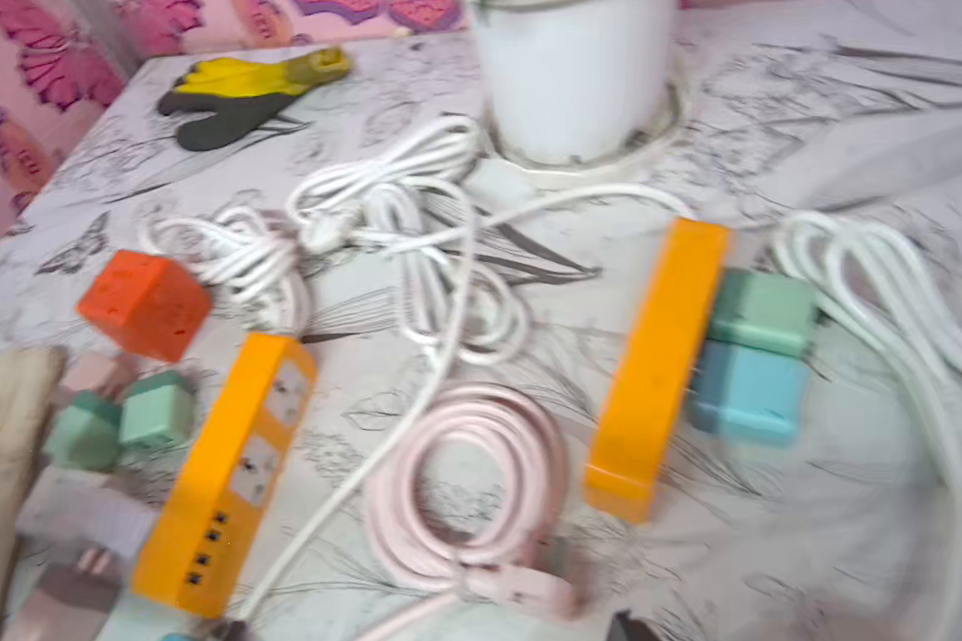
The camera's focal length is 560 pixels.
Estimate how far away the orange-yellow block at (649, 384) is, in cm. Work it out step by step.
Physical span ≈ 15.8 cm
Opposite edges: (610, 513), (699, 221)
Span in the image = √((699 - 610)² + (513 - 221)²) = 305 px
Distance from the camera = focal length · physical span / span in the image = 560 · 15.8 / 305 = 29.0 cm
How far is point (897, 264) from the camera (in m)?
0.283
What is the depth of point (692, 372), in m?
0.296
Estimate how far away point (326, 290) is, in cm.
44.2
